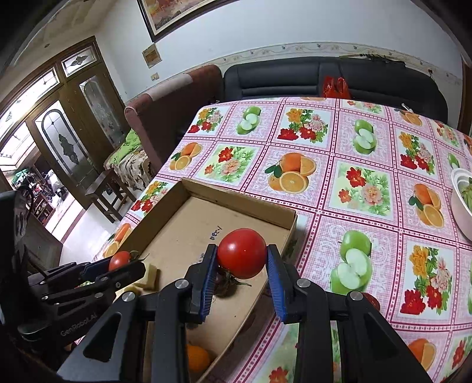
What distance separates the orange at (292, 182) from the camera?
Roughly 27.1 centimeters
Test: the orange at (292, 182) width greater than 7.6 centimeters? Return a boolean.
False
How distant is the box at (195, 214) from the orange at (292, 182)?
Roughly 15.9 centimeters
